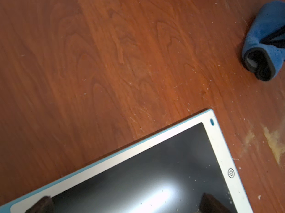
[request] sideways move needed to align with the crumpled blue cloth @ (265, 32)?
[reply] Right 254mm.
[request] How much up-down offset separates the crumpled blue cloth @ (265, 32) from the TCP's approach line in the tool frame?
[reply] Up 86mm.
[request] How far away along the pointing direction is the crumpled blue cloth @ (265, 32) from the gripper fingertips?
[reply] About 255mm.
